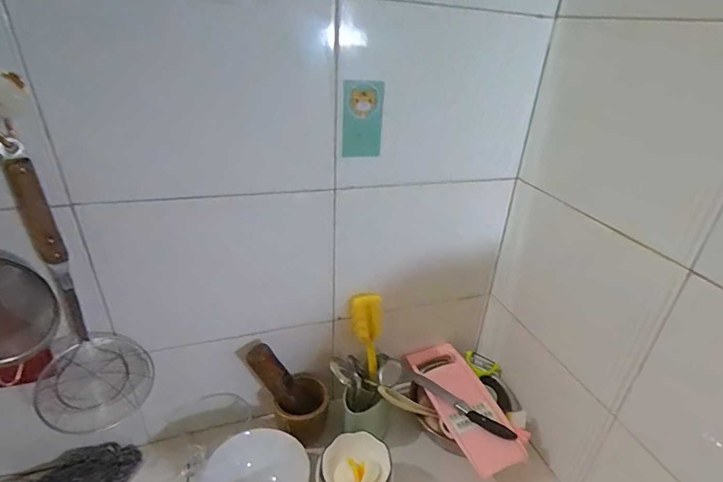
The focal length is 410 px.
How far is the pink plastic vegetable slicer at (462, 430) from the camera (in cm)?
75.0
